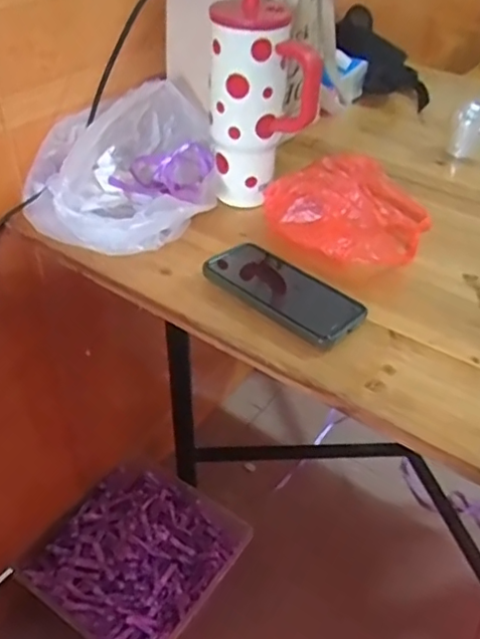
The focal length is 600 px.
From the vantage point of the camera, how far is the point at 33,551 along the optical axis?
3.566ft

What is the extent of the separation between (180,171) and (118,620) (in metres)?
0.682

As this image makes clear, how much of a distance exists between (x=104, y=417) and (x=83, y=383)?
9.1 cm

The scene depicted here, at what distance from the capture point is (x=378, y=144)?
92.3 centimetres

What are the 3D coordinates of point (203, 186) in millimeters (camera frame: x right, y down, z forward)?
(-42, -156, 708)

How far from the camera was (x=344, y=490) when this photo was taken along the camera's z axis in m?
1.280

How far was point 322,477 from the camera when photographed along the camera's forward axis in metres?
1.287

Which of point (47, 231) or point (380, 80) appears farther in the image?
point (380, 80)

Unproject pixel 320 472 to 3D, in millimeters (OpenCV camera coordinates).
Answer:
(173, 329, 1288)

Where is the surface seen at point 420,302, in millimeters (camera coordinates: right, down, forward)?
(184, -17, 610)

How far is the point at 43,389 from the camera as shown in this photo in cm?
93.4

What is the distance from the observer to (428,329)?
1.902 feet

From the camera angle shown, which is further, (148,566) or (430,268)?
(148,566)

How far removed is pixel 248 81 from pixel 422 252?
266mm

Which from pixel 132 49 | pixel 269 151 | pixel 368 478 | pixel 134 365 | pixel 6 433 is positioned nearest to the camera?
pixel 269 151

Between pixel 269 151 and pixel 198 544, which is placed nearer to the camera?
pixel 269 151

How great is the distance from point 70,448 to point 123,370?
160 mm

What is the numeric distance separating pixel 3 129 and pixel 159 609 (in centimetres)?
74.8

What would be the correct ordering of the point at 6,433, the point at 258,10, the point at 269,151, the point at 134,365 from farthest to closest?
1. the point at 134,365
2. the point at 6,433
3. the point at 269,151
4. the point at 258,10

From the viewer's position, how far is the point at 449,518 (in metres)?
1.016

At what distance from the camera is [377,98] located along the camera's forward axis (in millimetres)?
1030

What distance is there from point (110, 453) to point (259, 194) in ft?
1.930

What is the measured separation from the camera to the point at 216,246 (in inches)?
27.04
